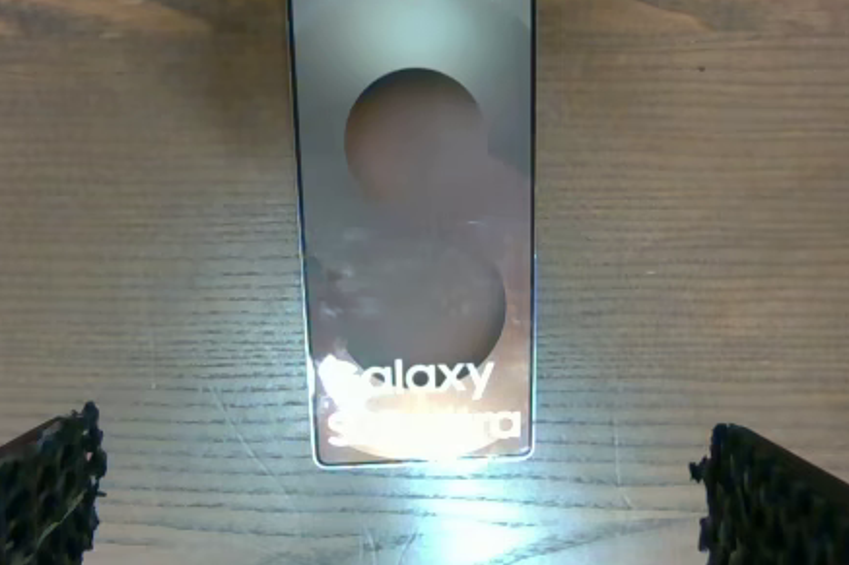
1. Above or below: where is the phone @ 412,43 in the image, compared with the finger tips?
Above.
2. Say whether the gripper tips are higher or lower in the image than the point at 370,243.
Lower.
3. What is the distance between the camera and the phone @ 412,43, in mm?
Approximately 195 mm.
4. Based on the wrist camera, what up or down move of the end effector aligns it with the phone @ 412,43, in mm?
39 mm up.
